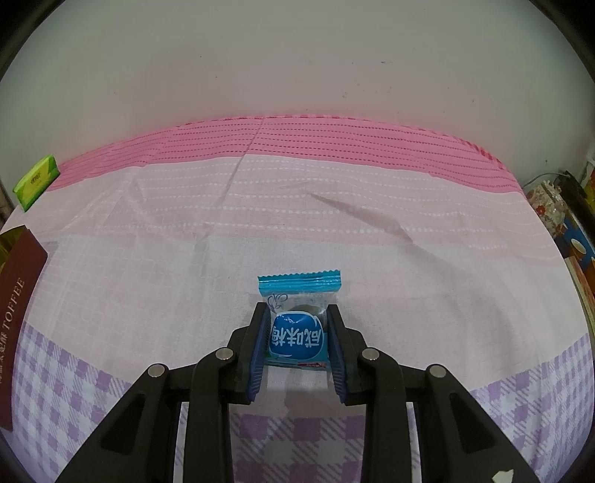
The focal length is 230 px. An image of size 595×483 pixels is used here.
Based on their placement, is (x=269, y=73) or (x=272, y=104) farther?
(x=272, y=104)

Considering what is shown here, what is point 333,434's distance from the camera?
0.08m

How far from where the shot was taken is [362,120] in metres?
0.31

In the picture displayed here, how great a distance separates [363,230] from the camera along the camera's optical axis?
16.8 cm

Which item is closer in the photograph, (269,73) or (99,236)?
(99,236)

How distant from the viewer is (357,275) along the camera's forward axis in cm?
14.2

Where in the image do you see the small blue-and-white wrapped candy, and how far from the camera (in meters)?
(298,336), 0.096 meters

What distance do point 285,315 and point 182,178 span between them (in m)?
0.20

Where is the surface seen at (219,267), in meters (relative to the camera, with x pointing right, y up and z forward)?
(-0.050, -0.009, 0.144)

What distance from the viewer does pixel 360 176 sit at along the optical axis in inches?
8.54

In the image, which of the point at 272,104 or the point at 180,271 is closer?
the point at 180,271

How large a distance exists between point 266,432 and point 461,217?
0.797 feet

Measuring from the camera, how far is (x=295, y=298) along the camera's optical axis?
0.11 metres

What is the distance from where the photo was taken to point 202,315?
4.76 inches

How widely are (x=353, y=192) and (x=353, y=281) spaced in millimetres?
95

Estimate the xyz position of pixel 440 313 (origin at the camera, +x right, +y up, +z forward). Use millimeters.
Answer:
(93, -39, 124)

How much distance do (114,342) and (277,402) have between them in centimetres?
10.8

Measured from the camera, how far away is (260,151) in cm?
24.8
